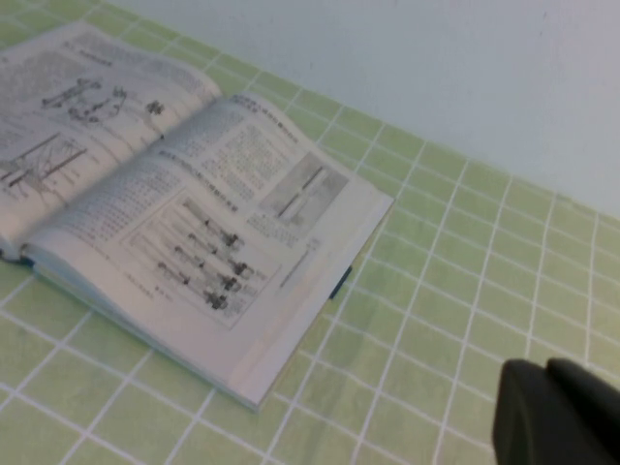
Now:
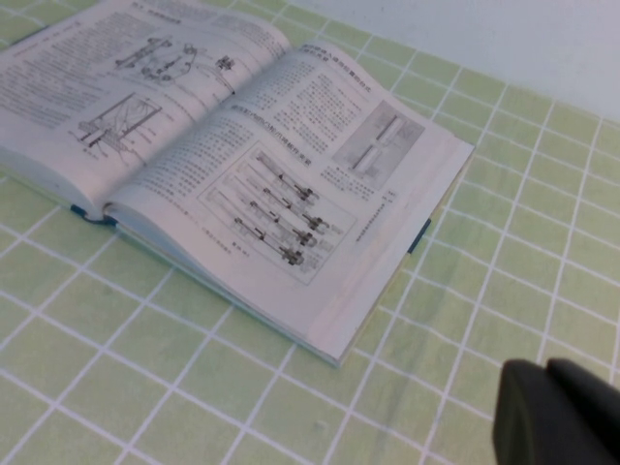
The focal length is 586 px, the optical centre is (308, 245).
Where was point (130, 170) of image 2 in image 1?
[50, 211]
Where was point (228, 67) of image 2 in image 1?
[157, 112]
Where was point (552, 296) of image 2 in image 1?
[463, 343]
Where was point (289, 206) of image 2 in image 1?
[214, 252]
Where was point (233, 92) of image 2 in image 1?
[162, 136]
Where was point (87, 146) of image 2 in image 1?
[7, 186]
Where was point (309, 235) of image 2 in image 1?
[233, 280]
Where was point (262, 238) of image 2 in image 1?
[185, 283]
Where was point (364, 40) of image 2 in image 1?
[294, 93]
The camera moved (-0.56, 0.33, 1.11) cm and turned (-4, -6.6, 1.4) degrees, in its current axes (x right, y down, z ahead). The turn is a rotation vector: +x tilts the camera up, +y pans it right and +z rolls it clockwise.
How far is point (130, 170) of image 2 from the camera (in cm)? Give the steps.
Match in image 1: (50, 211)
Lens distortion: small
With the camera's turn undone = (50, 211) rotated by (4, 6.6, -1.4) degrees = (125, 177)
Parallax in y = 177 - 170 = 7 px, too small to triangulate
Depth by eye ≈ 41.3 cm
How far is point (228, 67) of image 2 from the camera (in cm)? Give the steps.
Match in image 1: (157, 112)
Lens distortion: small
With the camera's turn undone = (157, 112) rotated by (4, 6.6, -1.4) degrees = (222, 75)
Parallax in y = 75 - 67 = 8 px, too small to triangulate
Depth by eye ≈ 50.1 cm
